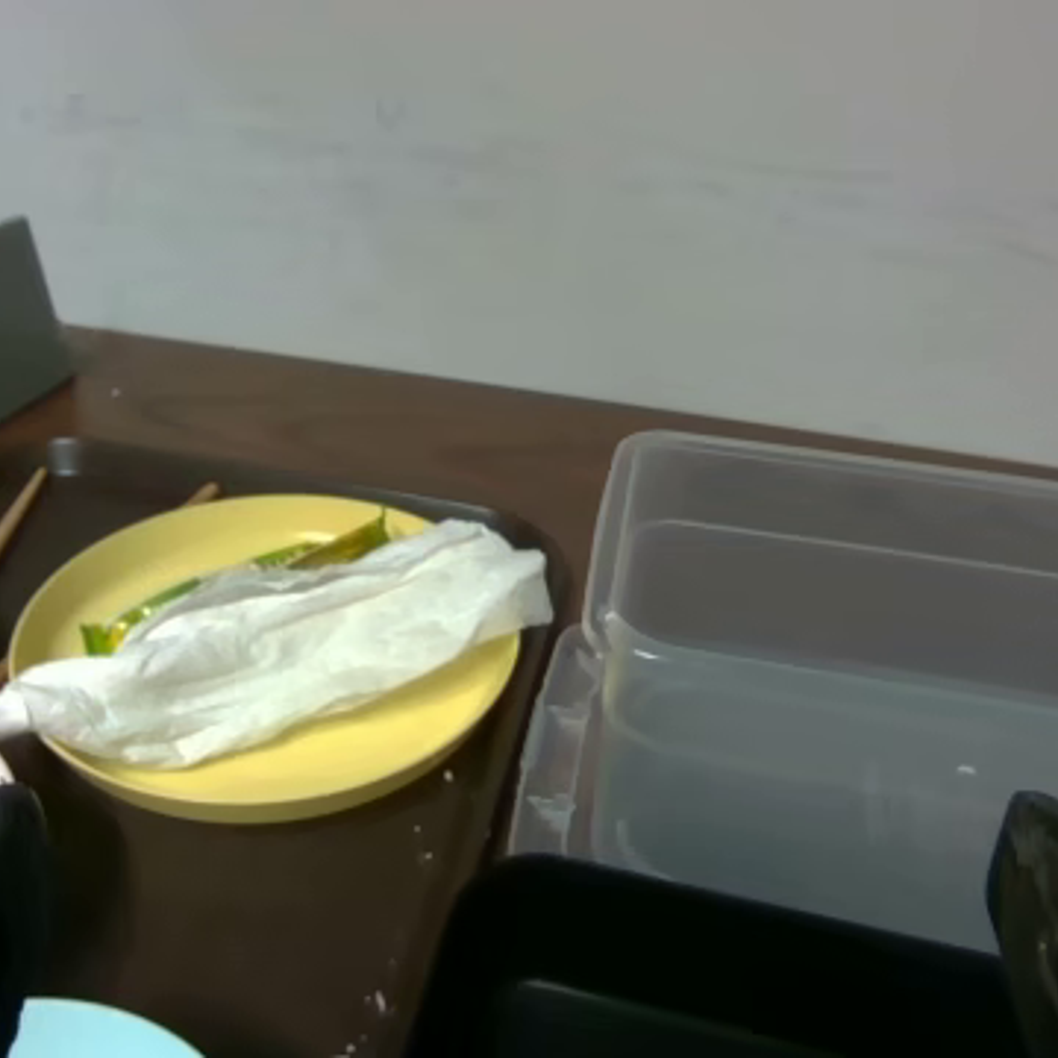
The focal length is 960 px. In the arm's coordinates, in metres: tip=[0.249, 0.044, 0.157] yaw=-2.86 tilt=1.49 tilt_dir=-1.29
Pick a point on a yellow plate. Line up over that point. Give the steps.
Yellow plate: pixel (362, 750)
Spot straight below the gripper: below the image
Gap right in the image ≈ -0.046 m
Gap up in the image ≈ 0.183 m
Image right, in the arm's axes = (cos(yaw), sin(yaw)) = (cos(-2.86), sin(-2.86)) = (-0.961, -0.278)
Image up, in the arm's axes = (-sin(yaw), cos(yaw)) = (0.278, -0.961)
Move = gap right × image right + gap up × image up = -0.046 × (-0.961, -0.278) + 0.183 × (0.278, -0.961) = (0.095, -0.163) m
Goal = tip + move = (0.249, 0.044) + (0.095, -0.163) = (0.344, -0.119) m
Distance to move = √(0.095² + (-0.163)²) = 0.189 m
Lined up before the move (within 0.02 m)? 0.189 ≥ 0.02, so no
